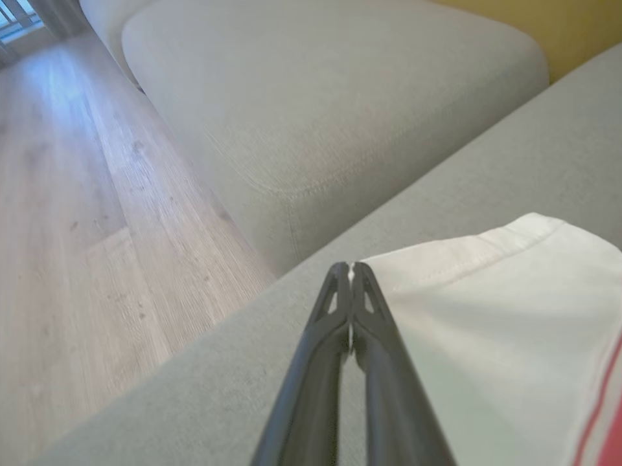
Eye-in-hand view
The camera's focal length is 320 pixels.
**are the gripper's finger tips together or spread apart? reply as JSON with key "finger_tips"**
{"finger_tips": "together"}

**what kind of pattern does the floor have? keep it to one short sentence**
The floor has a light wood-grain pattern.

**Estimate the distance between the camera and the spot at pixel (505,310). Report lengths in millimetres.**
It's 180 mm away.

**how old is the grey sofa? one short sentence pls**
The photo doesn't show how old the sofa is, so I can't tell.

**What depth does the camera see point (613,114) at, in millimetres?**
I'd say 281 mm.

**Measure how much further back point (214,60) is relative to point (317,177). Report lengths in millimetres.**
Just about 220 mm.

